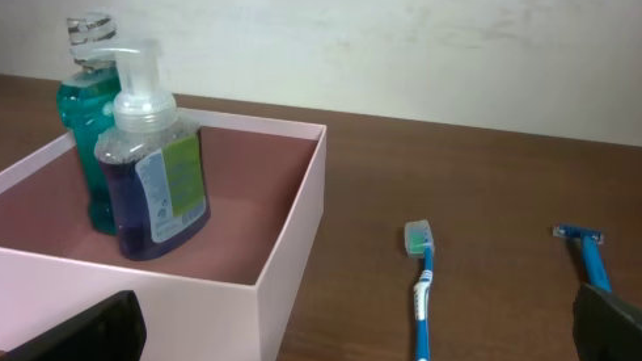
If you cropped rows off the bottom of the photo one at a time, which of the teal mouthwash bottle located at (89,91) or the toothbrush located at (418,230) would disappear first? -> The toothbrush
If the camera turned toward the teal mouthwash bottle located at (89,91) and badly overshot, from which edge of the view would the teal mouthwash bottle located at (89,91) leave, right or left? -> Right
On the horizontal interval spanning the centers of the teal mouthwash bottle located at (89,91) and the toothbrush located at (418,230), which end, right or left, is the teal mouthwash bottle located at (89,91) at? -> Left
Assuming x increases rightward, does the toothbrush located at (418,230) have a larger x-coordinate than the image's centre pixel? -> Yes
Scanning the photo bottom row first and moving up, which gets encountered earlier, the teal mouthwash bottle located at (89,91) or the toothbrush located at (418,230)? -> The toothbrush
